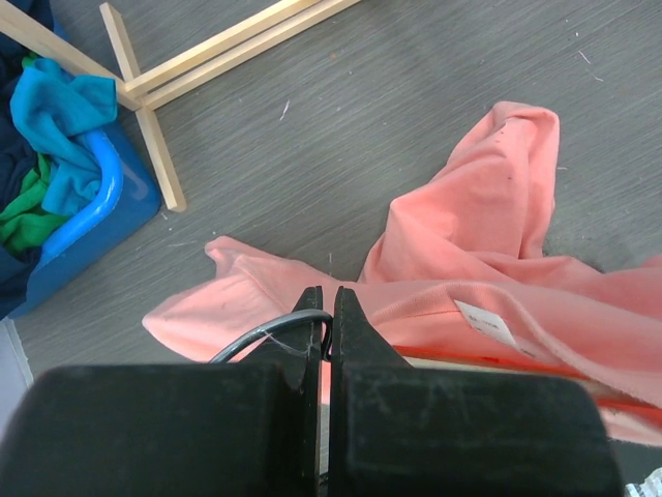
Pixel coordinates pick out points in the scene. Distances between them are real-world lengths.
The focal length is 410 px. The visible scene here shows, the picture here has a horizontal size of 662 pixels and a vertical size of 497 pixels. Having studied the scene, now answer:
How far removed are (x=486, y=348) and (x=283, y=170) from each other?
1.075 feet

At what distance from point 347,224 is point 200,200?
0.17m

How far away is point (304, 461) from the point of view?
0.07 metres

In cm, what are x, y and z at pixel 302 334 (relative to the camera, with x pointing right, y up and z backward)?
(-0.7, -2.0, -9.7)

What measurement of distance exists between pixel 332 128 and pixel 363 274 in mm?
164

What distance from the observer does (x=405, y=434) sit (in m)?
0.03

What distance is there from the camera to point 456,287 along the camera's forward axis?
17.9 centimetres

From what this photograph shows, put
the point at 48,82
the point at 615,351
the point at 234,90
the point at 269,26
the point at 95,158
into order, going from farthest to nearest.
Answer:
the point at 234,90
the point at 269,26
the point at 95,158
the point at 48,82
the point at 615,351

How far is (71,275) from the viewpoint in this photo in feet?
1.54

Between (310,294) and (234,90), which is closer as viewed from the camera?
(310,294)

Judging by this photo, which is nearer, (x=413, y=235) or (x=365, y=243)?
(x=413, y=235)

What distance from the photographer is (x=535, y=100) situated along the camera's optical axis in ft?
1.34

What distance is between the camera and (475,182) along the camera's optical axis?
37.4cm

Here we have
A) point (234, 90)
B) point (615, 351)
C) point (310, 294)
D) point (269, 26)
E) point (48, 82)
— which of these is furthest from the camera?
point (234, 90)

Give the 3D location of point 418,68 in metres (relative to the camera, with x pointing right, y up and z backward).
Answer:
(0.094, 0.194, -0.432)

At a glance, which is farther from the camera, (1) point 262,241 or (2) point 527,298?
(1) point 262,241

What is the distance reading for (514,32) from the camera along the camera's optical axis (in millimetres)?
416

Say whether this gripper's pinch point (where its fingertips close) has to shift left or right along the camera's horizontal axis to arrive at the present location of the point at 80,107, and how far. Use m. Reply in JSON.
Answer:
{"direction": "left", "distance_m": 0.203}

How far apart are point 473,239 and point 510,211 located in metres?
0.04

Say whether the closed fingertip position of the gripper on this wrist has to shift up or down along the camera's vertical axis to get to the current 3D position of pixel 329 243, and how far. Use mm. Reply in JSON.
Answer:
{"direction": "up", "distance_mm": 24}

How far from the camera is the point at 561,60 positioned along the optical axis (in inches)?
15.96

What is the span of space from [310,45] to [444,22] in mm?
147

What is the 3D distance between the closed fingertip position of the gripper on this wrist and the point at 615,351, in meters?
0.12

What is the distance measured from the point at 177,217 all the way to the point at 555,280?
0.40 meters

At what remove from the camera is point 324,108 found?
44.8 cm

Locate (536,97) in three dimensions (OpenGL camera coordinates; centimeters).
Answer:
(20.8, 15.4, -40.8)

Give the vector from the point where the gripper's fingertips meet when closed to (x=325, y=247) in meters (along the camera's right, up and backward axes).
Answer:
(-0.004, 0.019, -0.289)
